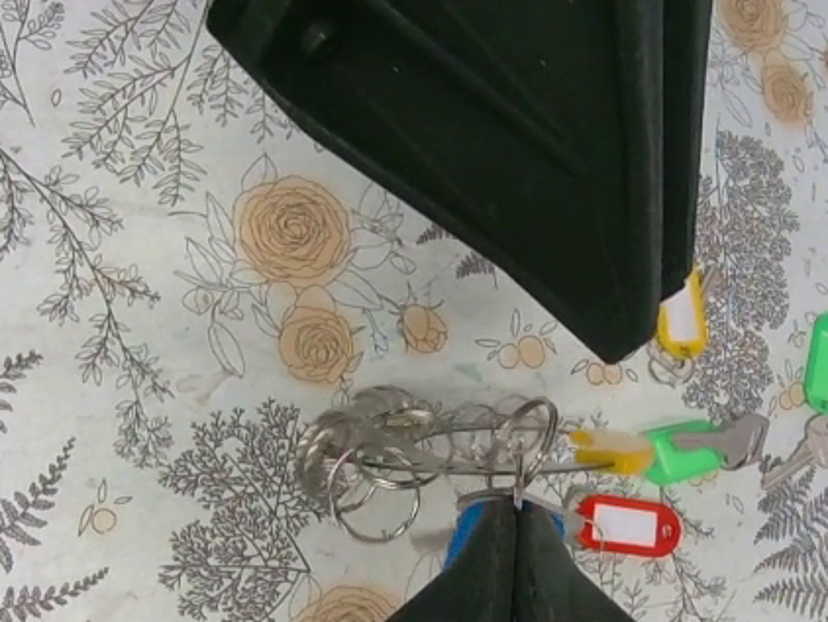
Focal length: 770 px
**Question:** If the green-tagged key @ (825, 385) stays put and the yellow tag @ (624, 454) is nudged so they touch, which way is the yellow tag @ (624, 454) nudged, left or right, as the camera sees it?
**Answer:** Right

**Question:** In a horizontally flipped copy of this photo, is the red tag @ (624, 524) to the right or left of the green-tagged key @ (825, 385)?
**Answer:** Right

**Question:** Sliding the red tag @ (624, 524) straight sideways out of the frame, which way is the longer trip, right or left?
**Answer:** Left

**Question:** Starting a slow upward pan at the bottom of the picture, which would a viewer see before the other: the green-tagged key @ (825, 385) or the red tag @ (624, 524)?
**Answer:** The red tag

